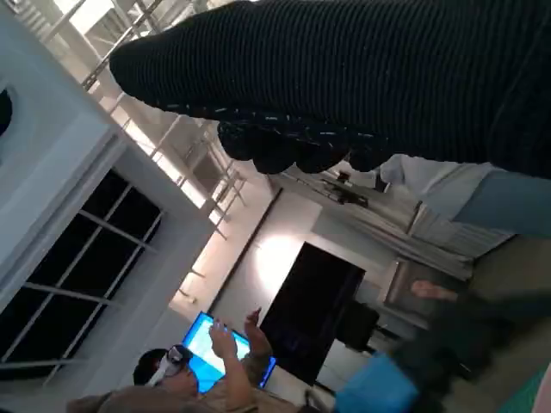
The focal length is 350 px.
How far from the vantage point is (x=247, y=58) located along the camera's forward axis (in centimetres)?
7.0

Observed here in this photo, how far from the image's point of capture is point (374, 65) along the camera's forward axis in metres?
0.062

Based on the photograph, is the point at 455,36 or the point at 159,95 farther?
the point at 159,95

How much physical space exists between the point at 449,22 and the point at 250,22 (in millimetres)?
37

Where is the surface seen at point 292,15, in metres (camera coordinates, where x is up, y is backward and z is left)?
(0.037, -0.067, -0.003)

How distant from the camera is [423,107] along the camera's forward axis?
0.201ft

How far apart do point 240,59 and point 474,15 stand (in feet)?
0.139

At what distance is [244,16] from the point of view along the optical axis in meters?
0.071

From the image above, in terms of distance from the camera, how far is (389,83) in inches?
2.46

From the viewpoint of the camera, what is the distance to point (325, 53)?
0.065 meters

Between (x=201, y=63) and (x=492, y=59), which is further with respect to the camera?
(x=201, y=63)

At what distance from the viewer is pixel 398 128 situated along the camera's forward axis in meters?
0.065

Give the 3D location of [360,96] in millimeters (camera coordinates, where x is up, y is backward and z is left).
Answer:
(20, -65, -16)

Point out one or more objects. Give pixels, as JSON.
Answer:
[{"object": "person", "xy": [234, 372]}]

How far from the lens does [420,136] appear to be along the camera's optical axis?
64mm
